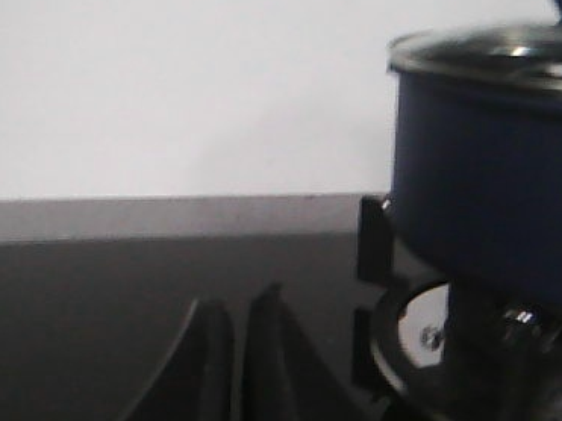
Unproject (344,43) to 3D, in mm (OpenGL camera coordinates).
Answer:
(49, 127, -563)

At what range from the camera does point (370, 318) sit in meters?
0.415

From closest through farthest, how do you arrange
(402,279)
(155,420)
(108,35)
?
(155,420) < (402,279) < (108,35)

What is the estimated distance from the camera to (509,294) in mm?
290

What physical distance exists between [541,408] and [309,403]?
0.256 m

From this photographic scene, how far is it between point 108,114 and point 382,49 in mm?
215

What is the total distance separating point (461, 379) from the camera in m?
0.338

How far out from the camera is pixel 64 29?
0.517m

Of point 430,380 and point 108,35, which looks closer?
point 430,380

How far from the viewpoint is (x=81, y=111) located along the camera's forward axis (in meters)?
0.543

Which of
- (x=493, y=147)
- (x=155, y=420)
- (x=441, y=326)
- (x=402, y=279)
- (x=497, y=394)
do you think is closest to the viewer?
(x=155, y=420)

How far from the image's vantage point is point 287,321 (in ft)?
0.342

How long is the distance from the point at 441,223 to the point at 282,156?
29.7 cm

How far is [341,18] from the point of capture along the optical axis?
21.88 inches

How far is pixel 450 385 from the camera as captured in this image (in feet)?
1.114

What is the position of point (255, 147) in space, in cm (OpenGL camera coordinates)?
(-2.0, 4.9, -58.3)

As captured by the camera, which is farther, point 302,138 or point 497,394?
point 302,138

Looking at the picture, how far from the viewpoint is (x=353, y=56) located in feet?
1.867

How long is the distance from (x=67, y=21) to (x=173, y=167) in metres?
0.135

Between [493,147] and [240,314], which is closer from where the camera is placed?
[493,147]

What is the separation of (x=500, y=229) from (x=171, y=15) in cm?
32.8

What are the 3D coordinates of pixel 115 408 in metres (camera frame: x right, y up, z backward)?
(-0.072, -0.085, -0.331)

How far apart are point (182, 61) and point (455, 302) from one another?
0.942ft
